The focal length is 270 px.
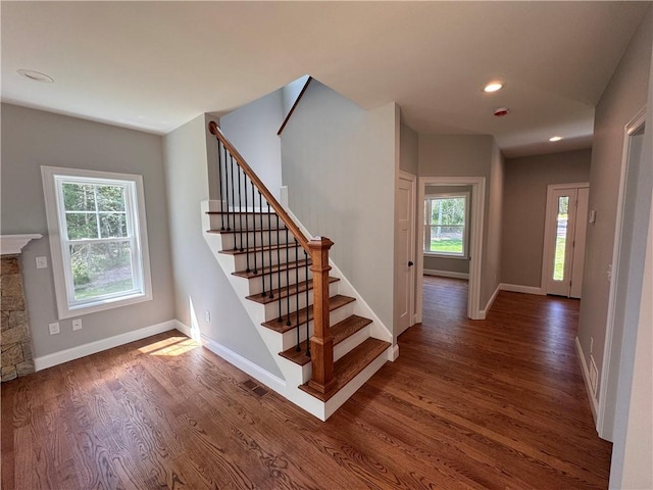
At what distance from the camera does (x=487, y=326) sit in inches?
140

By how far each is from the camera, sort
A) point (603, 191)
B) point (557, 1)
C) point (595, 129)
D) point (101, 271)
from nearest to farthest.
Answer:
point (557, 1)
point (603, 191)
point (595, 129)
point (101, 271)

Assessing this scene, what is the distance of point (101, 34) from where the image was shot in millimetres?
1507

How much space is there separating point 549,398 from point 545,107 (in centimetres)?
263

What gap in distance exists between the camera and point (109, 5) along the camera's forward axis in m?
1.30

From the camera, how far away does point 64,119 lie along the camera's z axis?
104 inches

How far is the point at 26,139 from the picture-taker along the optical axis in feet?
8.00

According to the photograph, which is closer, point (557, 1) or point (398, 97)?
point (557, 1)

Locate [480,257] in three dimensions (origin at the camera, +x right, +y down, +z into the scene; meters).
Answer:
(2.12, 0.18, 3.68)

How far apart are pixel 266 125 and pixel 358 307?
3032 millimetres

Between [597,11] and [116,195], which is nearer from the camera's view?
[597,11]

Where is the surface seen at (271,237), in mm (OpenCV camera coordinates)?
(-668, -94, 3270)

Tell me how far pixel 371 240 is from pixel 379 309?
73cm

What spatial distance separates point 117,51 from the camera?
1.67 metres

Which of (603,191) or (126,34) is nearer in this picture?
(126,34)

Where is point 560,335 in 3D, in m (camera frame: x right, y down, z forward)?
(2.86, 1.10, 3.26)

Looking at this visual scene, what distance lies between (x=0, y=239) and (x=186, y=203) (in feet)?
4.80

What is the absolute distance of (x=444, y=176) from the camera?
3568 mm

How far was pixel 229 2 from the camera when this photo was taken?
1.29 meters

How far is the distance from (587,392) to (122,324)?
4640 millimetres

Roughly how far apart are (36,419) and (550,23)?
4.23 meters

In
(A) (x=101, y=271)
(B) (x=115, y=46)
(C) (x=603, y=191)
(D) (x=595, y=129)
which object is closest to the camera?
(B) (x=115, y=46)

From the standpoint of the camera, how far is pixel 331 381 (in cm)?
204
